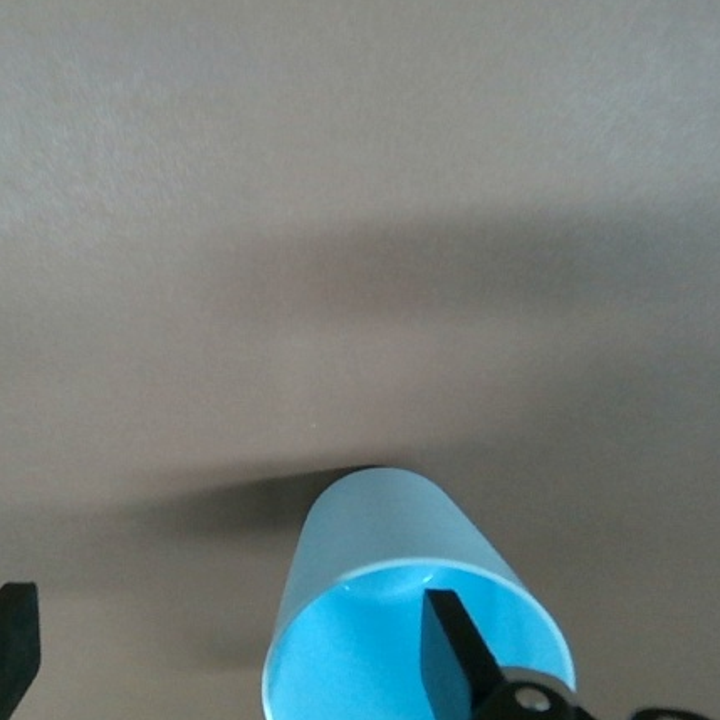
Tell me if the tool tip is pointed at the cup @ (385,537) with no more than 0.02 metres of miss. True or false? False.
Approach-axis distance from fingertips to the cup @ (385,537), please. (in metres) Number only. 0.007
